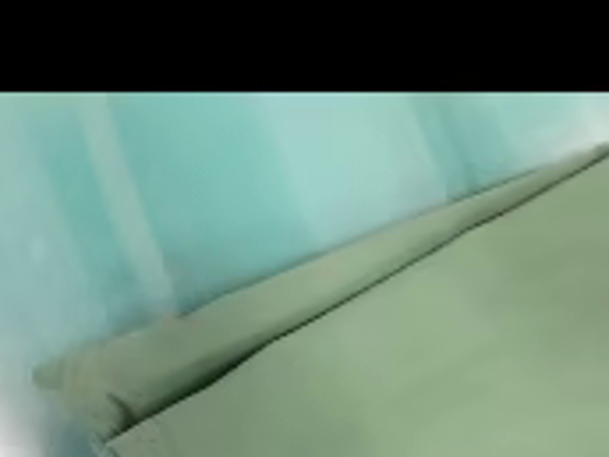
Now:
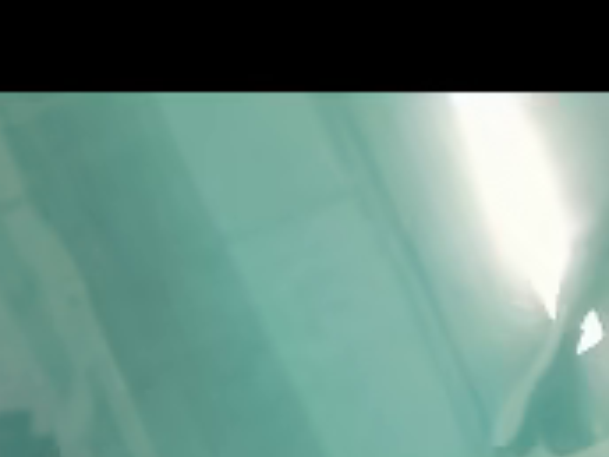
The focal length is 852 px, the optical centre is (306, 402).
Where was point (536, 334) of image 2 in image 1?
out of view
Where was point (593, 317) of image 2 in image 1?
out of view
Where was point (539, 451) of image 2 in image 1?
out of view
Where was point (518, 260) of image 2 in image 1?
out of view
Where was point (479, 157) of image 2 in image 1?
out of view
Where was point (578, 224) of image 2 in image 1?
out of view
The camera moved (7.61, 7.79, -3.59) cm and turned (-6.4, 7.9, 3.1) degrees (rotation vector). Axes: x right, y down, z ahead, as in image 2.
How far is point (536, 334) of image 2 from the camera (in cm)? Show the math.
Same point in image 1: out of view, so can't triangulate
Depth ≈ 59.2 cm
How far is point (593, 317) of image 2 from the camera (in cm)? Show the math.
Same point in image 1: out of view, so can't triangulate
Depth ≈ 61.4 cm
